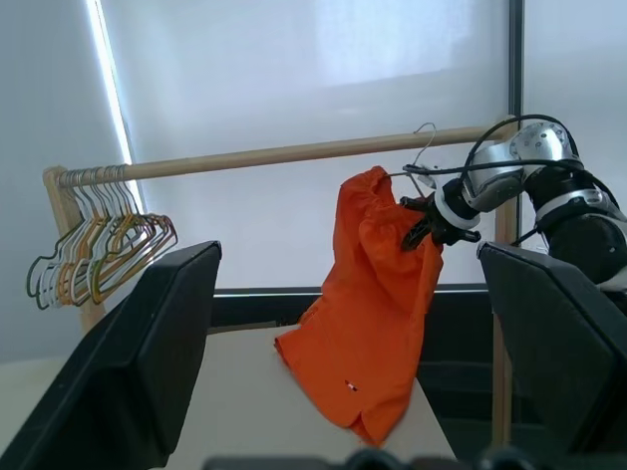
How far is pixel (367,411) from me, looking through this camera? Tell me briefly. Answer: That's 469 millimeters.
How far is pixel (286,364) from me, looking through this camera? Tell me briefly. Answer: That's 601 millimeters.
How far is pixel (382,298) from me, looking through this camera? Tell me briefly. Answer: That's 614 millimeters.
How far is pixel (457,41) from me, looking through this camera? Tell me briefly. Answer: That's 1131 millimeters.
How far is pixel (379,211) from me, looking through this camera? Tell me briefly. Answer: That's 575 millimeters.
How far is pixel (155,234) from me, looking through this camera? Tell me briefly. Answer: That's 803 millimeters.
